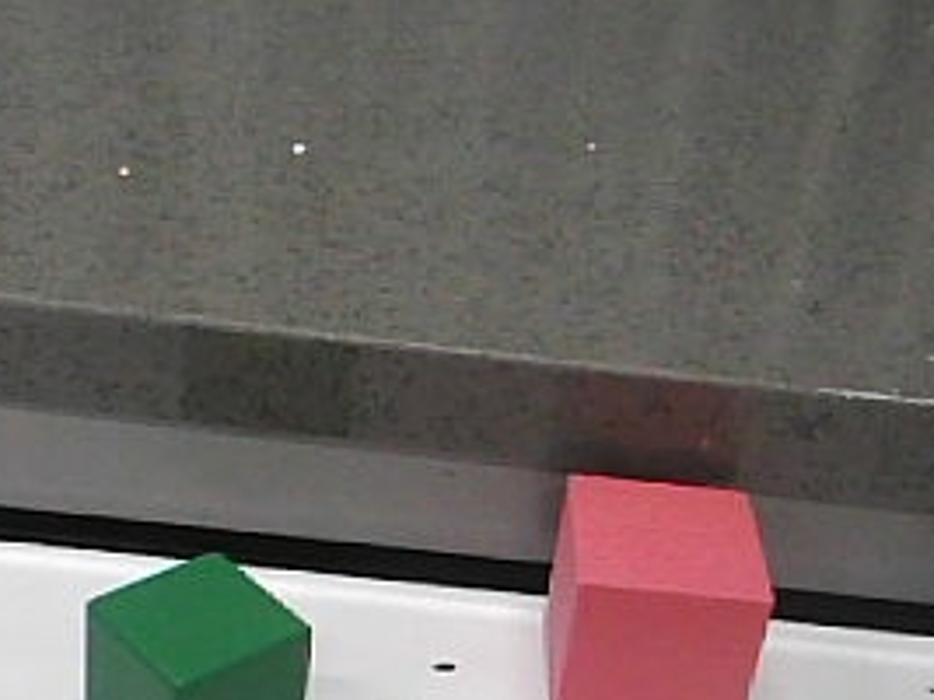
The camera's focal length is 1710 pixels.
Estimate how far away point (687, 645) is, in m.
0.52
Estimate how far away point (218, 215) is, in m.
0.62
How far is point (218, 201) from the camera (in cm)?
62.7
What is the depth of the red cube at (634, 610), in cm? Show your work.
Real span ≈ 6.5 cm
Edges: (551, 602), (764, 623)
Span in the image = sqrt((764 - 551)^2 + (623 - 602)^2) = 214 px
Distance from the camera = focal length * real span / span in the image = 1710 * 6.5 / 214 = 51.9 cm
